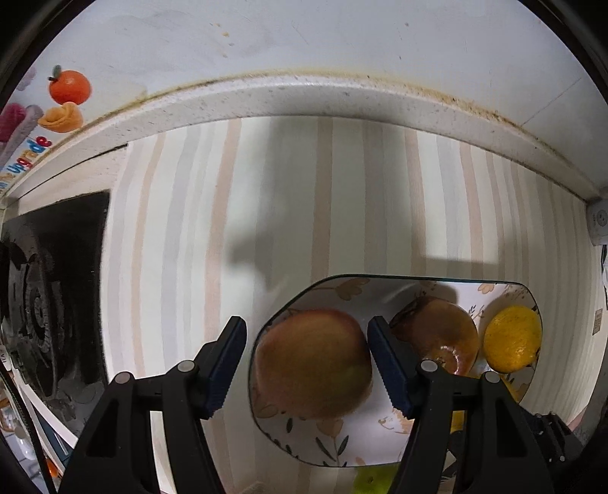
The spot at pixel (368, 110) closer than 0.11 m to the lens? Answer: No.
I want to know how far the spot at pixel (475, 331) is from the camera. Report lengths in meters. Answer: 0.107
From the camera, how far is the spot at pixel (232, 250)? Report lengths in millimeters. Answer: 176
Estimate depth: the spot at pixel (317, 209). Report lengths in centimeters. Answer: 17.7
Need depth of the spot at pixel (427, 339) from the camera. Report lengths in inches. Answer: 4.3
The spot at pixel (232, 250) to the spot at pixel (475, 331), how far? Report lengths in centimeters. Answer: 18.0
